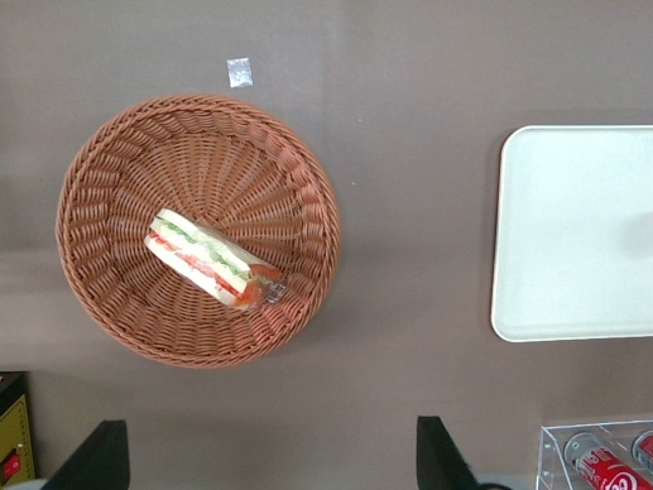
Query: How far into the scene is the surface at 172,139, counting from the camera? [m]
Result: 0.530 meters
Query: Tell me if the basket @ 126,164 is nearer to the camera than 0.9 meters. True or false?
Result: true
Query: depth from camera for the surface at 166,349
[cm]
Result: 53.9 centimeters
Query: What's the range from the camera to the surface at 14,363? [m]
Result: 0.570 meters
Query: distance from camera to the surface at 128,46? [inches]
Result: 20.4 inches
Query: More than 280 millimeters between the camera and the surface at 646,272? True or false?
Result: true
